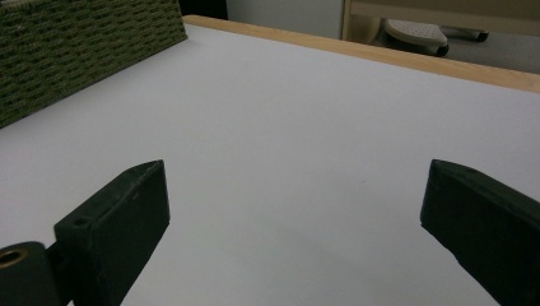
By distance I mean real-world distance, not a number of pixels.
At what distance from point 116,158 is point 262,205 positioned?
0.559 feet

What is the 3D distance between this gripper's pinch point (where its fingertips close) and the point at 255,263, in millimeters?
112

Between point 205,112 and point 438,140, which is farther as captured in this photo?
point 205,112

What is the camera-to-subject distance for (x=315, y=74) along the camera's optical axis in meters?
0.38

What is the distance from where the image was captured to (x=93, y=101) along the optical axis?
1.248 ft

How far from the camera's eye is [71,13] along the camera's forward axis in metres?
0.36

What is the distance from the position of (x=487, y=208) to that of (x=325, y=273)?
0.444ft

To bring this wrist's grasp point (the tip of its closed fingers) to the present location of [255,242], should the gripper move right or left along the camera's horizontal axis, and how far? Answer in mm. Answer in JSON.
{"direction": "left", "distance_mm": 19}

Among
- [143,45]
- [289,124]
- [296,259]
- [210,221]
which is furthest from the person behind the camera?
[143,45]

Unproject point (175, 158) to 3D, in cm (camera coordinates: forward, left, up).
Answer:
(28.2, 9.6, -0.6)

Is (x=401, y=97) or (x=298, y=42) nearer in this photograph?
(x=401, y=97)

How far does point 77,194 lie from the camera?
0.26 m

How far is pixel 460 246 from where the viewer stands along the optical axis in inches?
3.13

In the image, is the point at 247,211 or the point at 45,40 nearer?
the point at 247,211

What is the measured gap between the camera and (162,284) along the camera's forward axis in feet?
0.62

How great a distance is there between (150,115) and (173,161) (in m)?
0.10

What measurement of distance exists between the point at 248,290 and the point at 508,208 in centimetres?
15.7

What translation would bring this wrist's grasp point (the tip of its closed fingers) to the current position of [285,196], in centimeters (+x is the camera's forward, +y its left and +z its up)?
(12.4, -0.5, -3.1)

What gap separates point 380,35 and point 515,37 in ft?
2.61

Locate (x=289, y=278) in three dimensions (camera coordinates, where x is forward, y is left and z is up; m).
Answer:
(0.186, -0.014, -0.085)

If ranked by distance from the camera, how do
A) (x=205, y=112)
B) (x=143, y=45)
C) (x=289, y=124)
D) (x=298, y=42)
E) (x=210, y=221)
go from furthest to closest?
(x=298, y=42), (x=143, y=45), (x=205, y=112), (x=289, y=124), (x=210, y=221)

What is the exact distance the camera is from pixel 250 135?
0.30 m

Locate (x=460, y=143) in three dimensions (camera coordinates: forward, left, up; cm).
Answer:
(26.4, -18.3, 0.9)

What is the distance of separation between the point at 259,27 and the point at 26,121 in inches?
17.36

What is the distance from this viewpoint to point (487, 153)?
0.824ft

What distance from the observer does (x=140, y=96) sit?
0.38m

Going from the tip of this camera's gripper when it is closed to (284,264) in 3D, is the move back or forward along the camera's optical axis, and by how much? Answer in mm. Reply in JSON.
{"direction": "forward", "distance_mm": 81}
